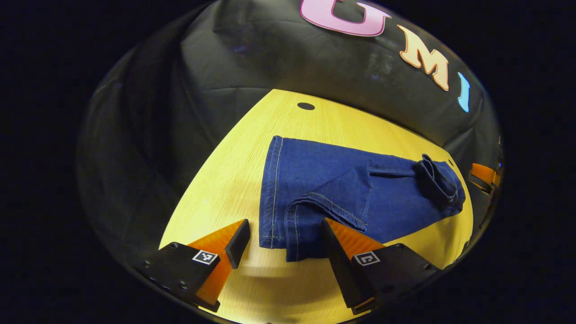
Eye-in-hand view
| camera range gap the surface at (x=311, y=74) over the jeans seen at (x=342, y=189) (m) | 0.211 |
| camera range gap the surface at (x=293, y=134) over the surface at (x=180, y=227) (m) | 0.158 |
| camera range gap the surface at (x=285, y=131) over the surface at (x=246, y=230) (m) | 0.152 |
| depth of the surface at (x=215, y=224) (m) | 0.132 |
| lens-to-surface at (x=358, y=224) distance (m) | 0.147 |
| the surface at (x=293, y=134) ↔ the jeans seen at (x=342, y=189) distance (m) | 0.153 |
